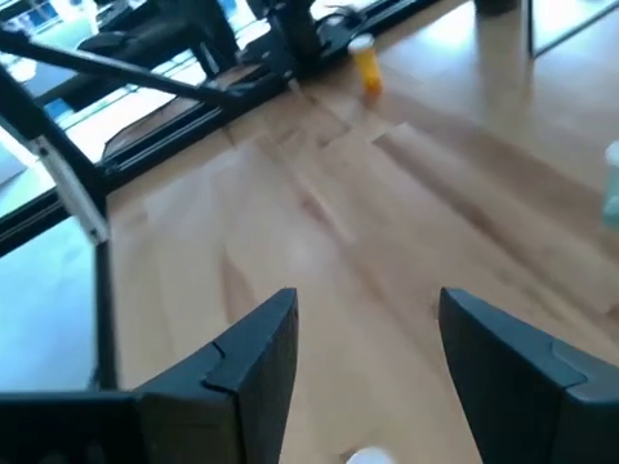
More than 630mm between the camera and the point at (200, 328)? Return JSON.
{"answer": false}
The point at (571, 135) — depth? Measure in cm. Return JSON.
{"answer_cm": 35.0}
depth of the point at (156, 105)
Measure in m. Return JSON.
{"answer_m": 0.731}
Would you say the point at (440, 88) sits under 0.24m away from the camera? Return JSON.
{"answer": false}
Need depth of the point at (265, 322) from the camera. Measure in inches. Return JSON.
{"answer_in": 3.3}
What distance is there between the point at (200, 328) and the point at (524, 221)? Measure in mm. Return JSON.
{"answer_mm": 281}
